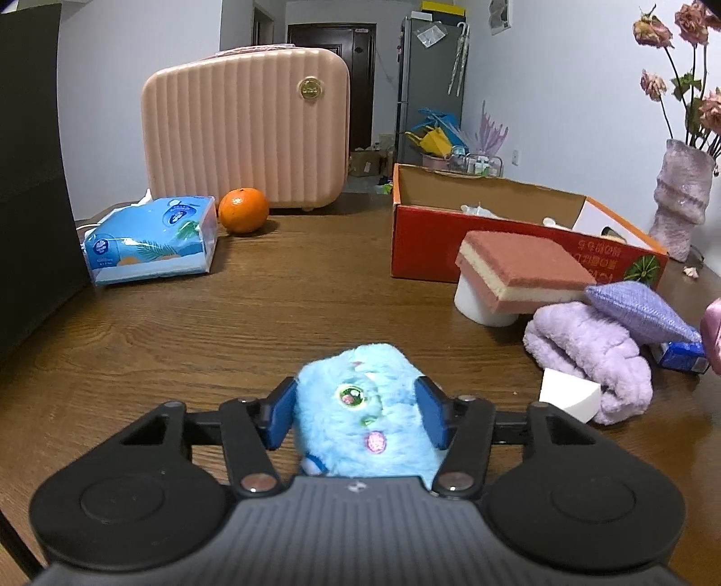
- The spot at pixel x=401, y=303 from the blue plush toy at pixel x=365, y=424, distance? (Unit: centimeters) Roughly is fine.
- About 17 cm, straight-line.
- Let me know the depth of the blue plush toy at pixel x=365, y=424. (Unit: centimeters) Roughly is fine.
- Around 12 cm.
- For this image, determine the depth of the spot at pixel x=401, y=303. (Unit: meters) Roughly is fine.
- The depth is 0.28 m.
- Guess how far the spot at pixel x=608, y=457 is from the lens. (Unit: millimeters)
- The depth is 56 mm.
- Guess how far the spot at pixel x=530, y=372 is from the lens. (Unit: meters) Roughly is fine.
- Maybe 0.21 m.
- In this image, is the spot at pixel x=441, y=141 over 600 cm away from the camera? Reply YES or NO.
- NO.
